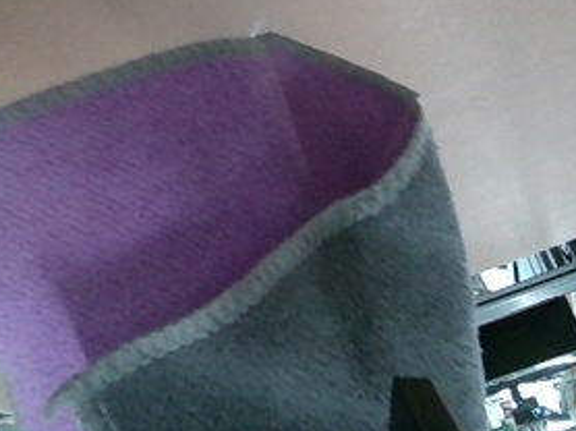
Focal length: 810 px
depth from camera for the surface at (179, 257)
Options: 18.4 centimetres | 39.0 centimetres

18.4 centimetres

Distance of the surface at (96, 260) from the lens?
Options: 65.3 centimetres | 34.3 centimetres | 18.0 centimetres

18.0 centimetres

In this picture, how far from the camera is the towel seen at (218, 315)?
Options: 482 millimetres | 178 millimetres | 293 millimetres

178 millimetres

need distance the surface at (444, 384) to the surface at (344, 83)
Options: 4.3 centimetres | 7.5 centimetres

7.5 centimetres

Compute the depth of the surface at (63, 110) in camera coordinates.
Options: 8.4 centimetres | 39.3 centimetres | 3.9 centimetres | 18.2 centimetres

18.2 centimetres

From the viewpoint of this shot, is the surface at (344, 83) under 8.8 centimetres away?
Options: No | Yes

No

